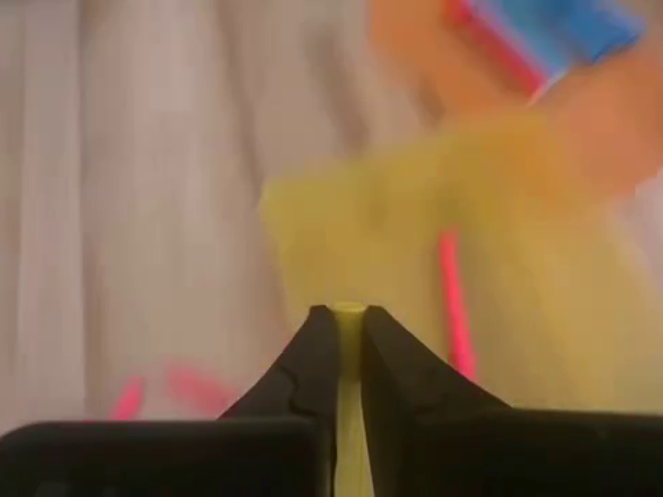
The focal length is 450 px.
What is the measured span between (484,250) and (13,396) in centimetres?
32.9

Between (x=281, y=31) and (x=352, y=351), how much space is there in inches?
14.20

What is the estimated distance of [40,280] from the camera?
29.6 cm

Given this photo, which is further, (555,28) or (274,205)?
(555,28)

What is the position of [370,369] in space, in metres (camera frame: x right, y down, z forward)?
(0.007, 0.022, 0.083)

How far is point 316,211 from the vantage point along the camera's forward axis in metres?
0.324

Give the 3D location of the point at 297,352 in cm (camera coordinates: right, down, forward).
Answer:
(-0.6, 1.8, 7.8)

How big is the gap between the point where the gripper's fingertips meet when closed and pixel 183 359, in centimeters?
20.8

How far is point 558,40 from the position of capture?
1.236 ft

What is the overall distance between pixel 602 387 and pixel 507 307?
0.074 meters

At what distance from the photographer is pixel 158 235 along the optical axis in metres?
0.312

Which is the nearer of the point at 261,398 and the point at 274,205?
the point at 261,398

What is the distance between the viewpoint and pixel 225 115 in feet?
1.149

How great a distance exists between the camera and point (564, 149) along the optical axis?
0.353 m

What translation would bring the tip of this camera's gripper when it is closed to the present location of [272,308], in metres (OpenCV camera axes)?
(-0.043, 0.021, 0.189)

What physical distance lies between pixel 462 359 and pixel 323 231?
125 mm

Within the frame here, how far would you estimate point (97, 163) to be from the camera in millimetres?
330

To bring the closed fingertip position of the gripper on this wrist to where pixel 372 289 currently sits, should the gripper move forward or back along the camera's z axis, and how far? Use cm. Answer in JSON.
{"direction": "forward", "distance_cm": 19.7}

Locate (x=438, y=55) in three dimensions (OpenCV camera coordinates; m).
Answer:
(0.089, -0.161, 0.379)

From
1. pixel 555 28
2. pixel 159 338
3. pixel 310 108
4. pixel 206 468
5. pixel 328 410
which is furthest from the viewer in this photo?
pixel 555 28

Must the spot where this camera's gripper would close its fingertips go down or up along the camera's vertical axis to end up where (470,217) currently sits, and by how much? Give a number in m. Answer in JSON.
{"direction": "up", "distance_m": 0.041}

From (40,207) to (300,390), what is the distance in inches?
13.06

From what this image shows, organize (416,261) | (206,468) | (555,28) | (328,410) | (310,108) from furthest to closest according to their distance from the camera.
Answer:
(555,28) > (310,108) > (416,261) > (328,410) > (206,468)

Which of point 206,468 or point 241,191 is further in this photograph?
point 241,191

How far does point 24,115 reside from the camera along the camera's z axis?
0.342 metres

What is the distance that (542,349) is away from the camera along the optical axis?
0.299m

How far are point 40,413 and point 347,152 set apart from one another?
27.5 centimetres
